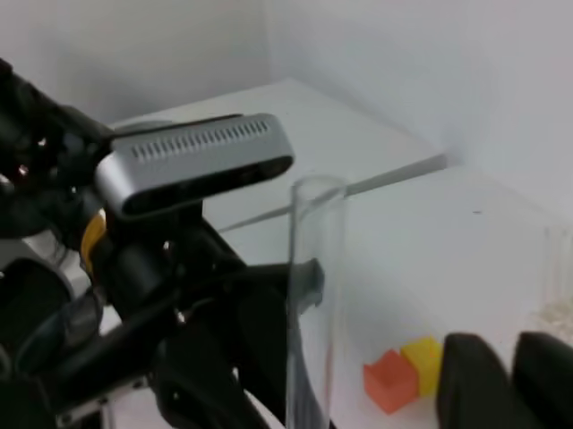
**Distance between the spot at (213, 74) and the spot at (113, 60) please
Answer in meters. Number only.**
0.260

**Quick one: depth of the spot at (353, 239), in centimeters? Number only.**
73.6

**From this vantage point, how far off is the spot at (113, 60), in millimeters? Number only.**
1377

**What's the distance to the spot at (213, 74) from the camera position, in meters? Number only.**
1.480

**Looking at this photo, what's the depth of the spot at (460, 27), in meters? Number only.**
0.805

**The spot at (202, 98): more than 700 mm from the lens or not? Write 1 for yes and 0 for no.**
1

